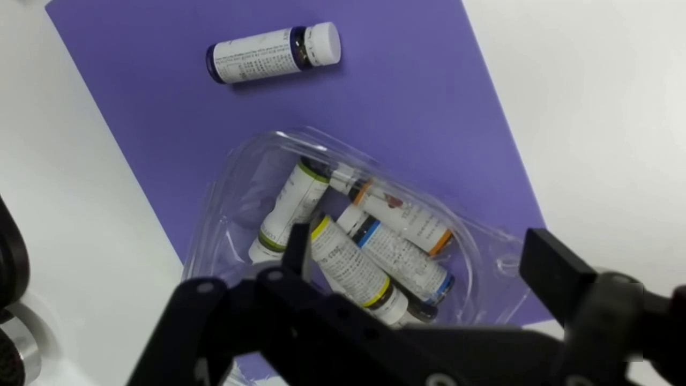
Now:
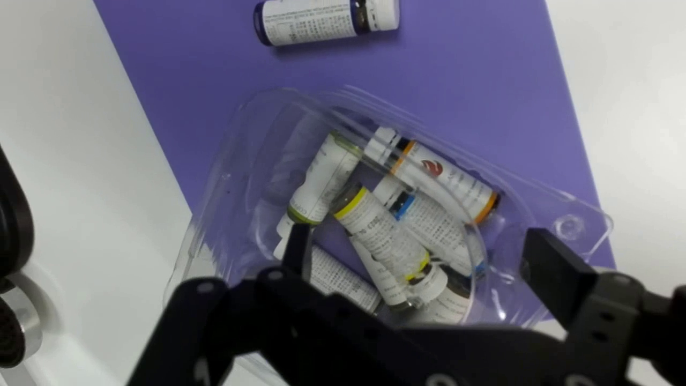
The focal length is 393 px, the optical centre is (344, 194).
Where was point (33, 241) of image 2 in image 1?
[29, 273]
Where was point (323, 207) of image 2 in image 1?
[287, 236]
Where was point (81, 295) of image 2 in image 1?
[77, 322]
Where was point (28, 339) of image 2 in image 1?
[27, 366]
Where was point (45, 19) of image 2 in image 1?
[25, 64]
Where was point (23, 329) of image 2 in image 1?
[22, 356]
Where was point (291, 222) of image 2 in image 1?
[262, 246]
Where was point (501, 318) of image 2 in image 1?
hidden
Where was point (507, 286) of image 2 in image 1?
[471, 307]
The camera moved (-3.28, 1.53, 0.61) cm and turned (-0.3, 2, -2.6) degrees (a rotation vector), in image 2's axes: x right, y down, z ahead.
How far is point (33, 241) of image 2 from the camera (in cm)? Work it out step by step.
Same point in image 1: (29, 273)
Lens distortion: small
With the camera's turn undone = (29, 273) rotated by (0.3, -2, 2.6) degrees = (3, 258)
Parallax in x = 3 - 33 = -30 px
Pixels from centre = 3 - 344 = -341 px
Depth = (focal length * move right - pixels from centre * move ahead) / parallax = (393 * (-3.28) - (-341) * 0.61) / (-30) = (-1289.04 - (-208.01)) / (-30) = -1081.03 / (-30) = 36.0 cm
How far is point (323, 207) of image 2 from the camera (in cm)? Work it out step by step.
Same point in image 1: (287, 236)
Lens distortion: small
With the camera's turn undone = (287, 236) rotated by (0.3, -2, 2.6) degrees = (271, 231)
Parallax in x = 271 - 323 = -52 px
Pixels from centre = 271 - 344 = -73 px
Depth = (focal length * move right - pixels from centre * move ahead) / parallax = (393 * (-3.28) - (-73) * 0.61) / (-52) = (-1289.04 - (-44.53)) / (-52) = -1244.51 / (-52) = 23.9 cm
